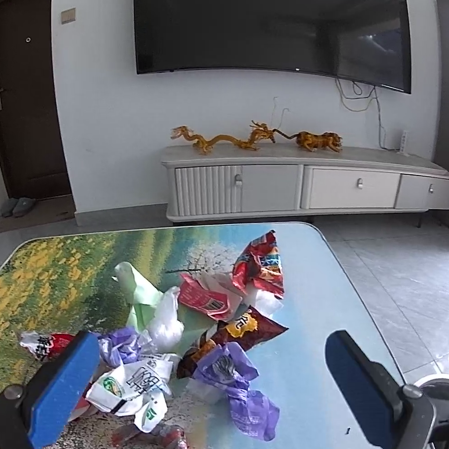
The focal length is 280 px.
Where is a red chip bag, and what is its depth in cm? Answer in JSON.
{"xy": [258, 266], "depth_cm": 30.0}
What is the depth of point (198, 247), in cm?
44.1
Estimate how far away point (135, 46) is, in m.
1.02
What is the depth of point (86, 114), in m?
1.24
